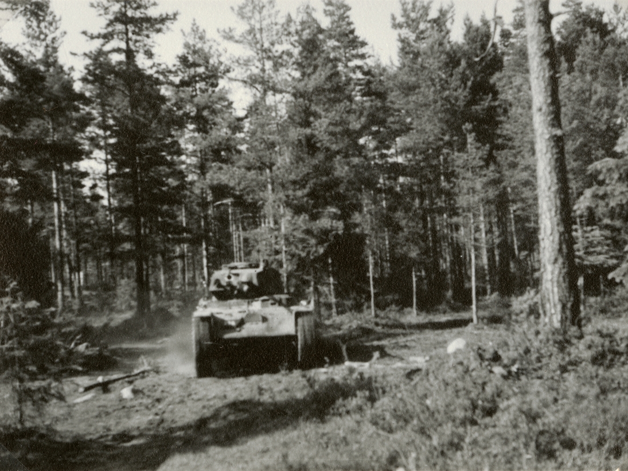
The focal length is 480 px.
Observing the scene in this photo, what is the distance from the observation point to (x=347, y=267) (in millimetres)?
20118

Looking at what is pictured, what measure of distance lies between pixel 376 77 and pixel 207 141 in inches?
323

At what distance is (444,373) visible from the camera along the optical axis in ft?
20.8

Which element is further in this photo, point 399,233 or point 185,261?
point 185,261

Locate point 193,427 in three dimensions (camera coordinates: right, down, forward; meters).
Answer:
(-1.69, 2.69, 6.81)

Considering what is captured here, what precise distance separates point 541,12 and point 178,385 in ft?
30.5

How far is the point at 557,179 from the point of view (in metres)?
7.33

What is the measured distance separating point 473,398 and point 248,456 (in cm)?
261

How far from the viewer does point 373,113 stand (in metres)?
21.0

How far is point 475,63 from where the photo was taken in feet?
79.6

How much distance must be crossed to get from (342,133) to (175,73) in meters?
8.64

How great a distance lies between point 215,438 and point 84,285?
1506 inches

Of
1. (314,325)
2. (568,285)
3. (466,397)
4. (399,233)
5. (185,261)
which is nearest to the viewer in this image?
(466,397)

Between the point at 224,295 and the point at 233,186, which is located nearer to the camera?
the point at 224,295

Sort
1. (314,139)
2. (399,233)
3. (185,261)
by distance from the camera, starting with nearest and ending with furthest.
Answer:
(314,139)
(399,233)
(185,261)

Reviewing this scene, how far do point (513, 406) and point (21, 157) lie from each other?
470 inches

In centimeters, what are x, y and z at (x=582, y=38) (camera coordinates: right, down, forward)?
(1276, -936, 2269)

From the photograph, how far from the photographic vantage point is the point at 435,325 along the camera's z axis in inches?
738

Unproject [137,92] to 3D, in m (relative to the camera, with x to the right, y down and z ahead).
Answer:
(-7.31, -5.92, 20.15)

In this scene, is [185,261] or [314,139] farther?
[185,261]

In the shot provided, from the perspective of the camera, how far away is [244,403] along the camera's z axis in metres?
7.81

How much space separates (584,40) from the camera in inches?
885

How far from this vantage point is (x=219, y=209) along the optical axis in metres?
35.5
